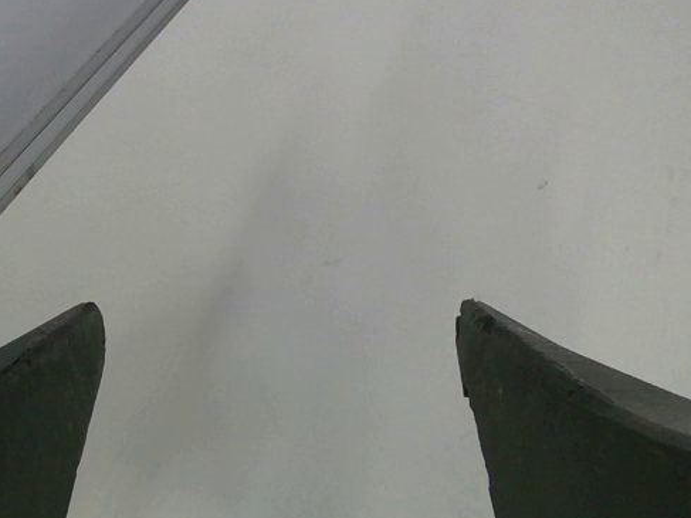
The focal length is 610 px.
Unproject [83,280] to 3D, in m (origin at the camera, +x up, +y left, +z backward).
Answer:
(-0.010, 0.122, -0.271)

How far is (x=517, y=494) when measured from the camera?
0.117 meters

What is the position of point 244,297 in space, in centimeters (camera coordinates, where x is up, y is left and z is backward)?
(-1.7, 4.6, -27.2)

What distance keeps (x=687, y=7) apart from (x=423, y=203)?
0.845 ft

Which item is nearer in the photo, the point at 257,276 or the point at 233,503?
the point at 233,503

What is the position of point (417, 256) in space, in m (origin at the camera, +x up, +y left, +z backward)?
(0.002, -0.033, -0.292)

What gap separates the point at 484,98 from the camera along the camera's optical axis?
35.9 centimetres

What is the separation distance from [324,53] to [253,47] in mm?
45

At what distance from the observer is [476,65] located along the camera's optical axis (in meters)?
0.375

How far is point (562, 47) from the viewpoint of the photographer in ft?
1.280

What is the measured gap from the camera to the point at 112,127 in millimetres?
329

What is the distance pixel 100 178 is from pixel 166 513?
6.83 inches

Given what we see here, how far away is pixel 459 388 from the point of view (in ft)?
0.838

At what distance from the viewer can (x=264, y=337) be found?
26.2 cm

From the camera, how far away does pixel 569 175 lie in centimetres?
32.7

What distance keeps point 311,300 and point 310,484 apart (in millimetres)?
80

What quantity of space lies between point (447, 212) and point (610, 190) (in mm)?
86

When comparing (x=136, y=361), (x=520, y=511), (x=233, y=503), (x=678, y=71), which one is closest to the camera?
(x=520, y=511)

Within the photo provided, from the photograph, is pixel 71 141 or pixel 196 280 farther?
pixel 71 141

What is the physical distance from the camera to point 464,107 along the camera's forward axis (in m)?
0.354

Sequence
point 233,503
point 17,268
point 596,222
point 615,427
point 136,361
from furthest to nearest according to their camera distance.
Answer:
point 596,222, point 17,268, point 136,361, point 233,503, point 615,427

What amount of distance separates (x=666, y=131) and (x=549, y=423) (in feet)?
0.989

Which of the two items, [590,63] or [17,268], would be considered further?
[590,63]
